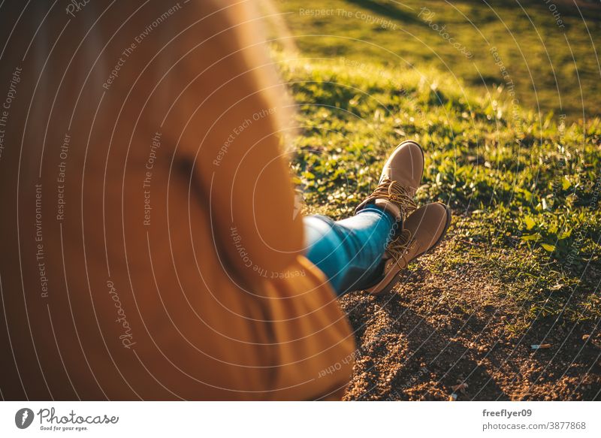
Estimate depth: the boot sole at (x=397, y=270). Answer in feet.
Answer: around 4.9ft
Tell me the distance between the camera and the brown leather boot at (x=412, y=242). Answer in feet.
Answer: around 5.1ft
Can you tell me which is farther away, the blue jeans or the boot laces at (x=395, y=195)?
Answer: the boot laces
